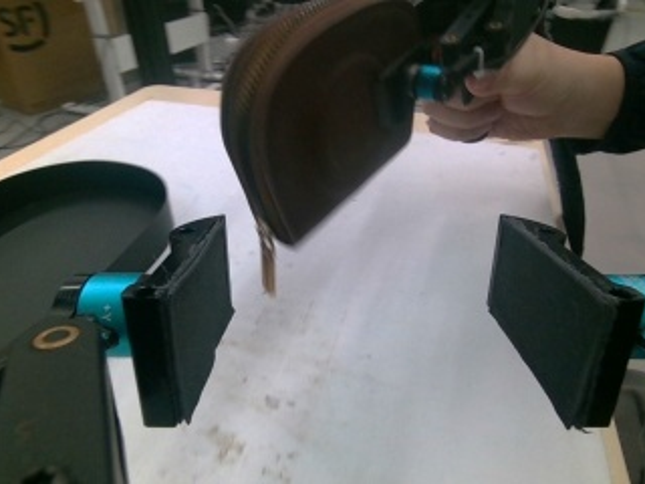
Which one's further back, pixel (617, 335) or pixel (212, 249)?
Pixel (212, 249).
Which is nearer in depth, pixel (192, 150) or pixel (162, 289)?
Pixel (162, 289).
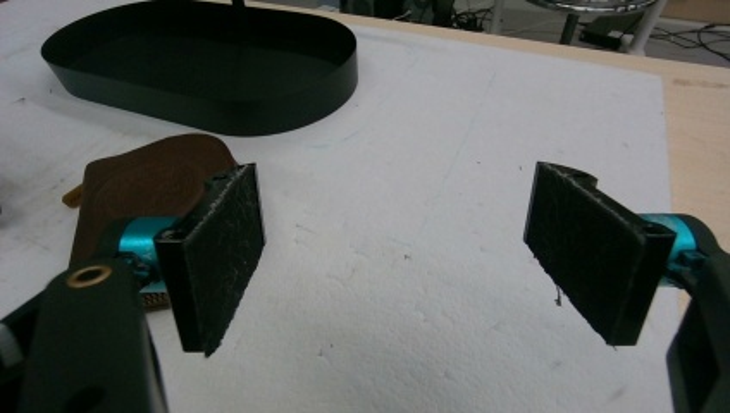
Which one's further back, pixel (188, 229) or pixel (427, 150)?
Pixel (427, 150).
Which is nearer in depth, pixel (191, 329) or pixel (653, 363)?
Pixel (191, 329).
